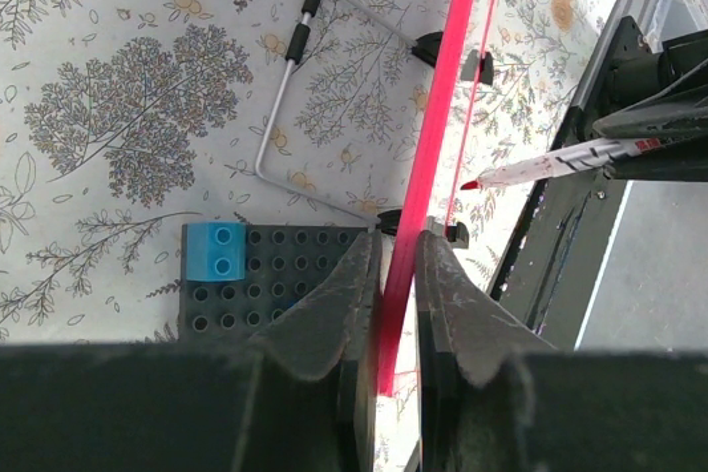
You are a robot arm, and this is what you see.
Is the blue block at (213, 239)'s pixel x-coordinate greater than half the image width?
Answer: no
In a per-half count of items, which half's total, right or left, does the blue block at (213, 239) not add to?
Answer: right
